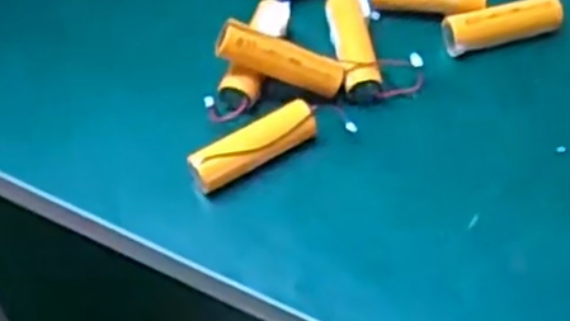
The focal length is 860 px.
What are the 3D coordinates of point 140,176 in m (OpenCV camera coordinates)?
(-0.080, 0.009, 0.480)

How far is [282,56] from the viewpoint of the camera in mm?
473

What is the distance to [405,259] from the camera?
17.44 inches

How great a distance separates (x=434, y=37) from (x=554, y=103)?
0.274 feet

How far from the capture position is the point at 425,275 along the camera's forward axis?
1.438 feet

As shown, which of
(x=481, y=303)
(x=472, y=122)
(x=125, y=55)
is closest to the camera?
(x=481, y=303)

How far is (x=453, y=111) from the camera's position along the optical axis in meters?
0.49

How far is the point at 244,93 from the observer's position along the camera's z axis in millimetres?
482

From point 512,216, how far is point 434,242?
45mm

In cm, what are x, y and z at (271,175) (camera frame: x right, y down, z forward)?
(-0.7, 0.8, 46.9)

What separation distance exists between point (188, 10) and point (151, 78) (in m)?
0.05

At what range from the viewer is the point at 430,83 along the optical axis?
0.51 meters

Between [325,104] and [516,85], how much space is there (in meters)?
0.12

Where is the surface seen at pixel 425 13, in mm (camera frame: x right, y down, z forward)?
(88, -92, 531)

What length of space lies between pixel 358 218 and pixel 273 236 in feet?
0.15

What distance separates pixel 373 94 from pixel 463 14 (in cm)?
8.1

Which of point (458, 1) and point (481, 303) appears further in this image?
point (458, 1)

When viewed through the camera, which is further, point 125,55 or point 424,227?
point 125,55

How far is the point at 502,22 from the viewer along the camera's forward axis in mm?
506

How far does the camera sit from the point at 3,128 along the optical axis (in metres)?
0.51

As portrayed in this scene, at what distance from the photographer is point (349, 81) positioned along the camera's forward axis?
48.6 cm

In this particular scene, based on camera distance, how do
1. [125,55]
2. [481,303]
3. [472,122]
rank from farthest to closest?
[125,55], [472,122], [481,303]
